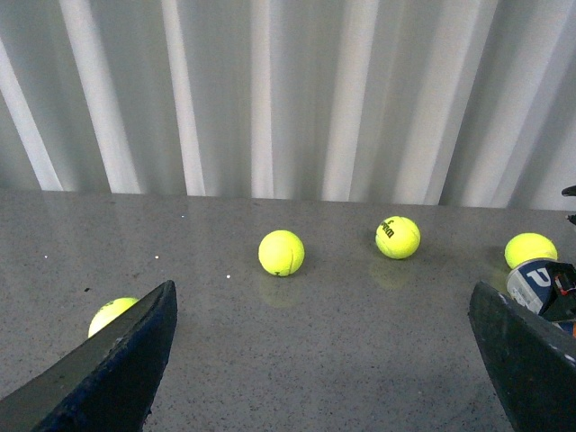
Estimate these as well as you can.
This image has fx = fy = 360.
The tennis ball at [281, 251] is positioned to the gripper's left.
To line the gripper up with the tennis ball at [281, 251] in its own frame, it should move 0.017 meters left and 0.221 meters down.
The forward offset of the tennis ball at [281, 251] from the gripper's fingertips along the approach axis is 0.341 meters.
